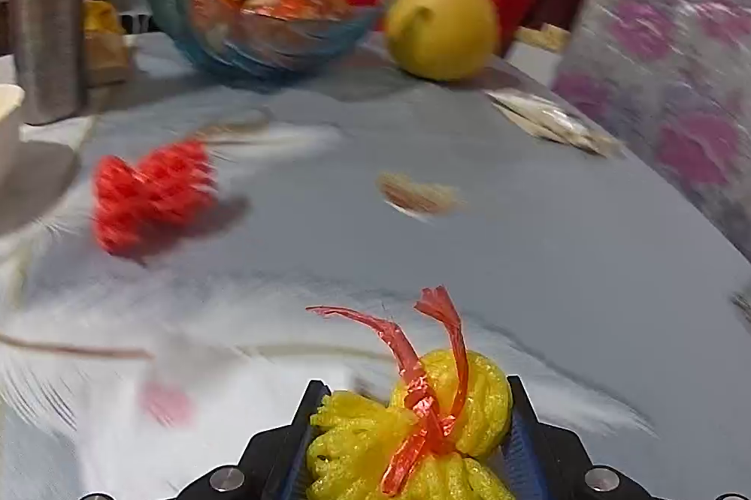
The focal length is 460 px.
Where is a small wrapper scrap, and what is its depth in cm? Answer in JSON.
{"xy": [418, 193], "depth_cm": 31.5}
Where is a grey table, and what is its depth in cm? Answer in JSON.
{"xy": [301, 260], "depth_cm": 24.2}
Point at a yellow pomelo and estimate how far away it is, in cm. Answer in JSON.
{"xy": [440, 24], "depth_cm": 43.7}
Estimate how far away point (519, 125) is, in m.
0.46
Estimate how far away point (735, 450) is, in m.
0.21
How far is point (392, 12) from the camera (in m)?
0.46
